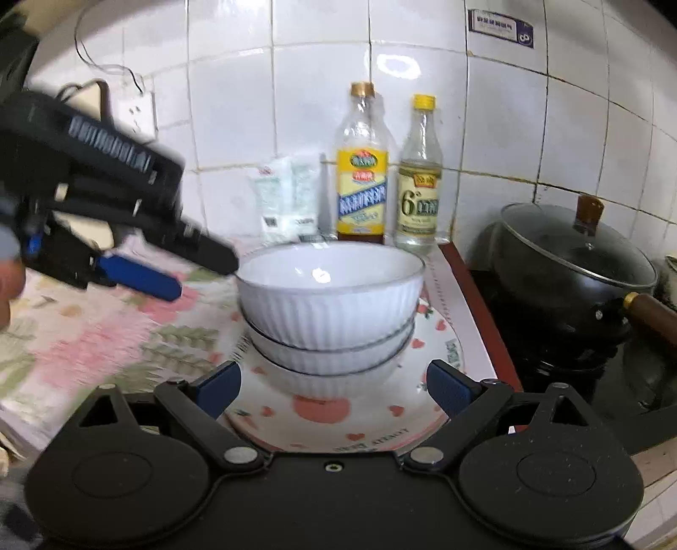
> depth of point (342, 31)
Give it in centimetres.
Depth: 36.0 centimeters.
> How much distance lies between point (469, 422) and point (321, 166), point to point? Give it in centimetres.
Somewhere around 48.0 centimeters.
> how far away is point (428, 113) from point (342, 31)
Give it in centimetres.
It's about 19.0 centimeters.
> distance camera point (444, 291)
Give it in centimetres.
40.7 centimeters.
